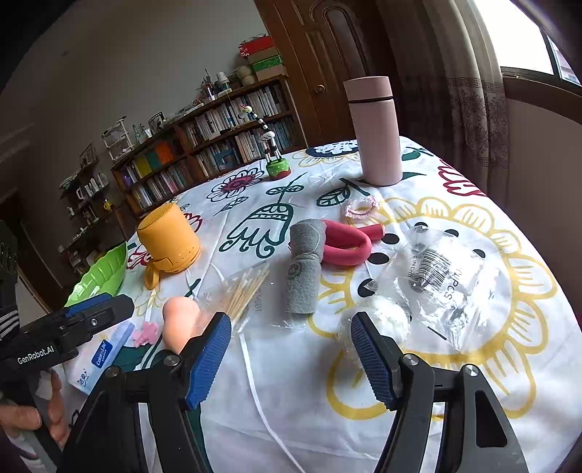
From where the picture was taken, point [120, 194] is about 173.3 centimeters away.
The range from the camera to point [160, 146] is 138.4 centimeters.
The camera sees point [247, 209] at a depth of 35.7 centimeters.
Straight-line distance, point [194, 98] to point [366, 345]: 184.8 centimeters.
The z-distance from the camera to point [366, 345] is 9.2 centimeters.
